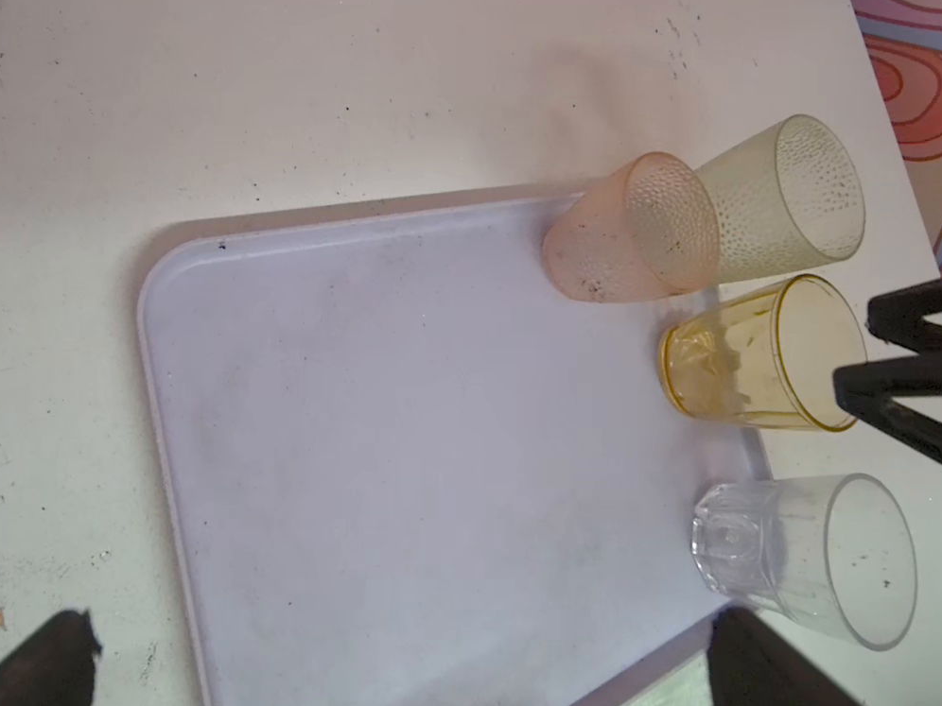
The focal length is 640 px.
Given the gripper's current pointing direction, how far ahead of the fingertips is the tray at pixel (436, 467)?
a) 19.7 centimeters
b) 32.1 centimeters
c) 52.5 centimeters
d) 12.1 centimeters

a

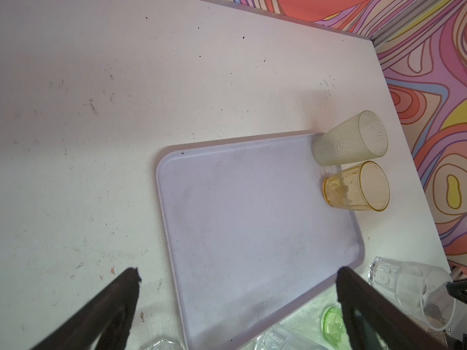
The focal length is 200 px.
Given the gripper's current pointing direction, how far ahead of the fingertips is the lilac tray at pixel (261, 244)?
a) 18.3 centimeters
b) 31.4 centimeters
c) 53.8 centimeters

a

